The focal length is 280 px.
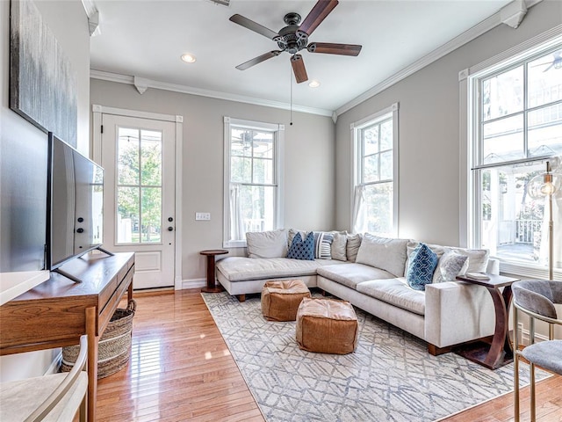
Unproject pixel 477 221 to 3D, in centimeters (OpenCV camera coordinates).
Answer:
(204, 11, 293)

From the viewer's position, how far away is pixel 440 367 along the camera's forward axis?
2111mm

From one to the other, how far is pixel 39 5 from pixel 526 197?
3921 mm

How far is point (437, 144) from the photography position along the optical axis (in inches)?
130

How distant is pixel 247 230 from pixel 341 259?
157cm

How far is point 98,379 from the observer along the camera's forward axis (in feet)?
6.45

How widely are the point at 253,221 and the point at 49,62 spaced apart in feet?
10.8

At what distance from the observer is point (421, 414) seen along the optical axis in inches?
63.7

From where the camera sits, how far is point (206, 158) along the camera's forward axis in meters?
4.34

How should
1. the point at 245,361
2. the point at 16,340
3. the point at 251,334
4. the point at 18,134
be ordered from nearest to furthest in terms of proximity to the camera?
the point at 16,340
the point at 18,134
the point at 245,361
the point at 251,334

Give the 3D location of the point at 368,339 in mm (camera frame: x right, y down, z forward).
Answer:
(795, 1170, 2562)

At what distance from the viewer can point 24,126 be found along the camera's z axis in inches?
57.8

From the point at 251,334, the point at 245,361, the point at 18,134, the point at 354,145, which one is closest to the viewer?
the point at 18,134

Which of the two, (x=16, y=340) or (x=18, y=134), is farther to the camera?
(x=18, y=134)

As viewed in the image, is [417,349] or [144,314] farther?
[144,314]

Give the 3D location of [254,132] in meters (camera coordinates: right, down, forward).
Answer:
(-0.45, -1.32, 4.73)

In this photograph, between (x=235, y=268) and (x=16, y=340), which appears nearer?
(x=16, y=340)

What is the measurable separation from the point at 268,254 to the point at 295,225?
0.88m

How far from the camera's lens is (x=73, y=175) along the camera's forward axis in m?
1.72

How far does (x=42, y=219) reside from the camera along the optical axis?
1.62 meters

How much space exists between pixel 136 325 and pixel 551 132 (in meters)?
4.23

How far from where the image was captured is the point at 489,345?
243 centimetres

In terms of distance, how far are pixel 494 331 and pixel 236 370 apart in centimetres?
205
